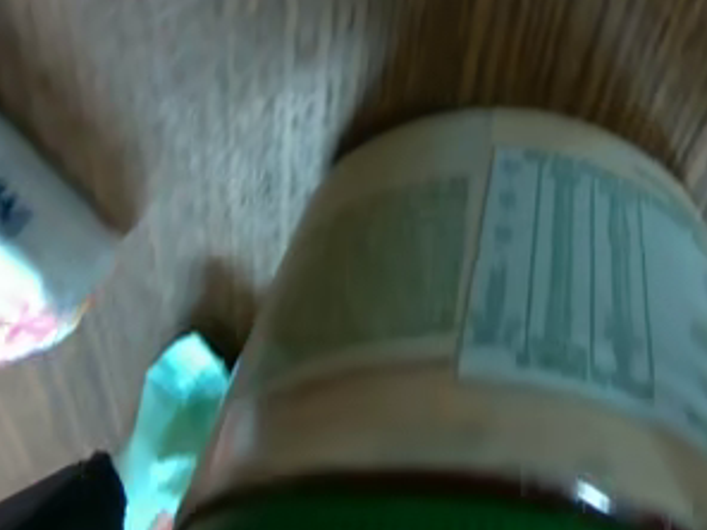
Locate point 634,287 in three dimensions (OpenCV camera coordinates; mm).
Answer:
(30, 3, 80)

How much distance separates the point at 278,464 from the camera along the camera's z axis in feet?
0.241

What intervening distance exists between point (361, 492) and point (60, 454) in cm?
17.2

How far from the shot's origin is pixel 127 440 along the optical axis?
0.206 m

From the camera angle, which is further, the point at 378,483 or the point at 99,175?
the point at 99,175

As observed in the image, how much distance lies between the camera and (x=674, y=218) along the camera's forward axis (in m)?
0.095

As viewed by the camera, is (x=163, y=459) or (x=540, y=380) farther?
(x=163, y=459)

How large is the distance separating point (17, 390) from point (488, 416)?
16.0 centimetres

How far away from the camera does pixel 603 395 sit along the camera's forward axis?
0.069 m

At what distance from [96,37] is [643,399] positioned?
9.3cm

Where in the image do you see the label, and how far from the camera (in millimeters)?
(574, 266), 80 millimeters

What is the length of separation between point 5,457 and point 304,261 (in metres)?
0.161

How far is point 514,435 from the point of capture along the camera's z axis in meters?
0.066

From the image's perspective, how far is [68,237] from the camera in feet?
0.432

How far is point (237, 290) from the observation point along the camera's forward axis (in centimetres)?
15.4

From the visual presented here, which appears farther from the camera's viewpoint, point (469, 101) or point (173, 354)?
point (173, 354)

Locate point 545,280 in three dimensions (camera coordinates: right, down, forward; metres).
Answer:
(0.020, 0.002, 0.078)

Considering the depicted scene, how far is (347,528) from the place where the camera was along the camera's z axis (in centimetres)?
6.4
